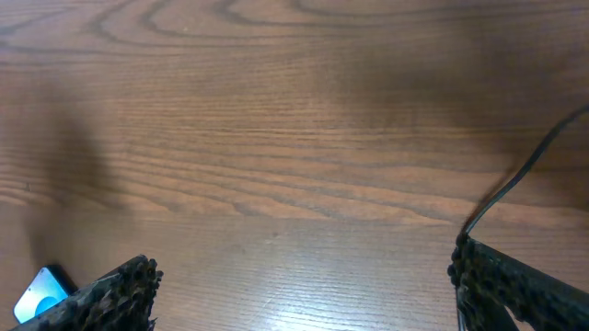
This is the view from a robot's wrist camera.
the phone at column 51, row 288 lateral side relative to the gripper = left
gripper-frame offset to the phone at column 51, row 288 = left 28.3 cm; down 20.6 cm; forward 18.2 cm
